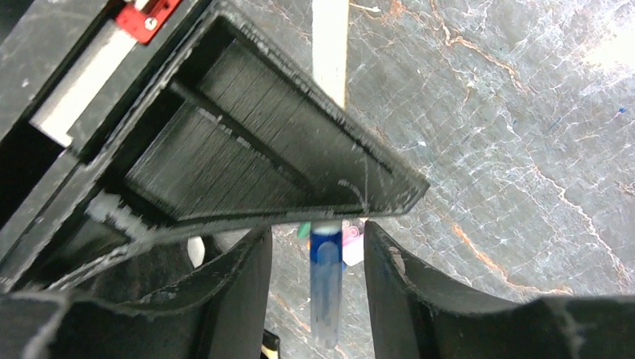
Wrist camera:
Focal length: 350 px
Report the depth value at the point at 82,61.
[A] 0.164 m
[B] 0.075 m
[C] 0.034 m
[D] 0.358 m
B
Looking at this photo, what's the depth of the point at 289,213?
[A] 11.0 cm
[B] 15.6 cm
A
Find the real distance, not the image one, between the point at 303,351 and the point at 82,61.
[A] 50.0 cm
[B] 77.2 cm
A
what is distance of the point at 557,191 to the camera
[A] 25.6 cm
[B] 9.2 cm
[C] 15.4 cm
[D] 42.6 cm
A
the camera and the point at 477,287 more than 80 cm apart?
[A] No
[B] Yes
A
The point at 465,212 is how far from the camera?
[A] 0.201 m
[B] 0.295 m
B
